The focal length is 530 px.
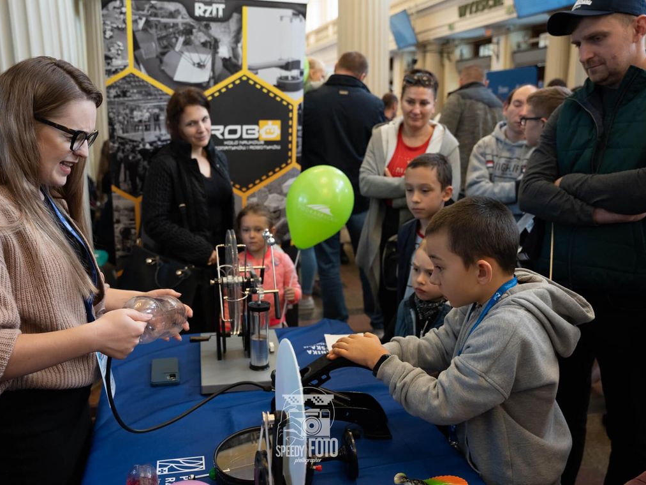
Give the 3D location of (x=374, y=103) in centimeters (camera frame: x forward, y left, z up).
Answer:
(366, -35, 96)

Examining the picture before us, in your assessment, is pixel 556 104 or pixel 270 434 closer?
pixel 270 434

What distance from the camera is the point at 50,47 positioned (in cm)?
242

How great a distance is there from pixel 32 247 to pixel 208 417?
606mm

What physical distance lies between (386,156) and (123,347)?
6.88 ft

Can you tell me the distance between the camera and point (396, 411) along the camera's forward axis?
1.39m

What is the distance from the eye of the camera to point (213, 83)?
3347 mm

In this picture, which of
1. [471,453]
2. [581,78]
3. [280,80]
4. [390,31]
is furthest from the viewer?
[390,31]

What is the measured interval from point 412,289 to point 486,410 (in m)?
1.04

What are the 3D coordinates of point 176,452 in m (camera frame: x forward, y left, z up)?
(1.21, 0.33, -0.48)

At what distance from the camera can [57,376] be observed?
113 cm

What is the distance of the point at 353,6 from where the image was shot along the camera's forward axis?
5961 mm

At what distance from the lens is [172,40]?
319 cm

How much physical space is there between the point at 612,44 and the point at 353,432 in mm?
1371

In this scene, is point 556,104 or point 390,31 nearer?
point 556,104

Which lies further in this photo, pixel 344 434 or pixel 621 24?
pixel 621 24

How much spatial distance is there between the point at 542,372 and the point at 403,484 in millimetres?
392

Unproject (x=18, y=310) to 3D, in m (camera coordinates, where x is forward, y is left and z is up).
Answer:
(1.06, 0.62, -0.14)

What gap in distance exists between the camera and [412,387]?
3.94 feet

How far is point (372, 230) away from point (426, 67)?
37.1 ft

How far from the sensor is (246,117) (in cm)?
344

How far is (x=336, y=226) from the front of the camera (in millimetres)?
2841

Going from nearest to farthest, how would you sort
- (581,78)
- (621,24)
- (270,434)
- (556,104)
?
(270,434) < (621,24) < (556,104) < (581,78)
